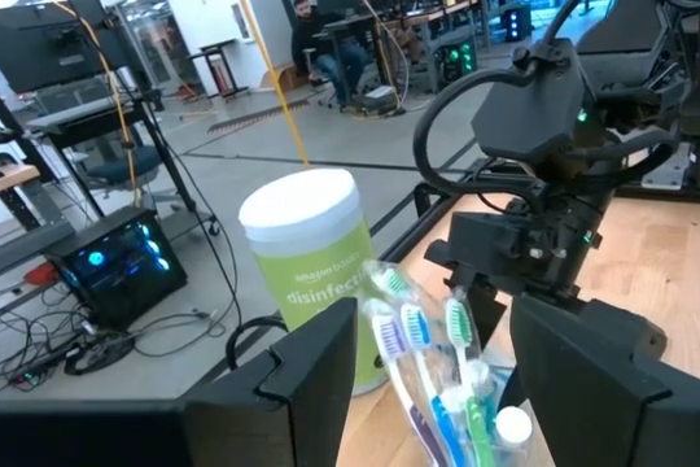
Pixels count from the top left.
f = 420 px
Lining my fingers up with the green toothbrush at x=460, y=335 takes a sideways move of 3 cm right.
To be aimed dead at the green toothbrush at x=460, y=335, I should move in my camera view down.
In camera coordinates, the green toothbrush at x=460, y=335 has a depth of 27 cm.
